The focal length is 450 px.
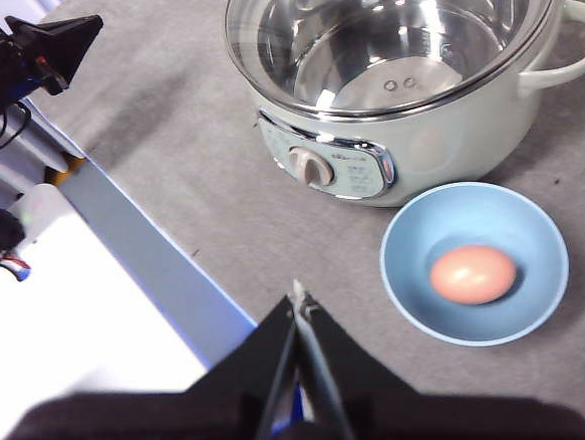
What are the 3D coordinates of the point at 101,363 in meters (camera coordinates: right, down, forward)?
(-0.178, 0.134, 0.429)

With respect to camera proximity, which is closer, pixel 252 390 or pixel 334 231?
pixel 252 390

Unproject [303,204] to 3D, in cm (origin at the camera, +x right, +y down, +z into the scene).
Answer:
(1.1, -1.5, 43.9)

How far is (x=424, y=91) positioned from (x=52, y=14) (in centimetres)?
63.5

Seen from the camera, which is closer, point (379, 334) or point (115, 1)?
point (379, 334)

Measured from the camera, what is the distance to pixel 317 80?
440mm

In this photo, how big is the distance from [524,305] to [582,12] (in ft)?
0.662

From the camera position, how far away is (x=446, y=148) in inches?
12.47

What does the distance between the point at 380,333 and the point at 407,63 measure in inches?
10.33

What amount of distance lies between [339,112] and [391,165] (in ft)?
0.186

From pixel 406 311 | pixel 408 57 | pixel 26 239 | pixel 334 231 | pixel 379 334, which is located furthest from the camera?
pixel 26 239

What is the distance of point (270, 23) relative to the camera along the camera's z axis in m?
0.396

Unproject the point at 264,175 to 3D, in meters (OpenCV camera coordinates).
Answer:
(-0.029, -0.046, 0.469)

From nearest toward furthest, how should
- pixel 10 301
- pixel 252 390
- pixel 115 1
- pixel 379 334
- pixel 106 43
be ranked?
pixel 252 390, pixel 379 334, pixel 10 301, pixel 106 43, pixel 115 1

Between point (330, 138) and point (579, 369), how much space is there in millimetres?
236

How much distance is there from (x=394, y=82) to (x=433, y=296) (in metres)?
0.217

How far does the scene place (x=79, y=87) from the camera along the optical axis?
2.055 ft

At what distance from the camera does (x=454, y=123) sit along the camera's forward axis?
298 mm

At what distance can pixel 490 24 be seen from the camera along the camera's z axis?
0.376 meters

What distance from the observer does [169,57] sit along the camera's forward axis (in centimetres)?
60.2

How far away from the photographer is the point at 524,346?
33.0 centimetres

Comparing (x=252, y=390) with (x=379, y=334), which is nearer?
(x=252, y=390)

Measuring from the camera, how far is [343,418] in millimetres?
74
